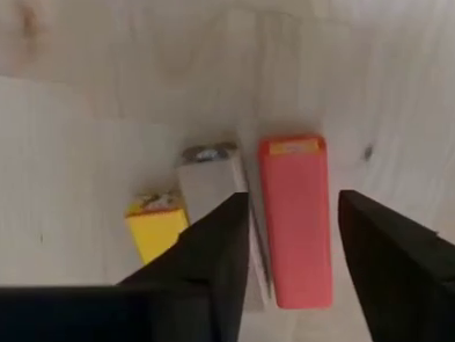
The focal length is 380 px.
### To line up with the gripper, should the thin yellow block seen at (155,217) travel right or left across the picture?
right

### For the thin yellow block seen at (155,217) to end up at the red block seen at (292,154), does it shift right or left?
right

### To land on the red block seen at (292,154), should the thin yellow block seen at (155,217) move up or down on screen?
up

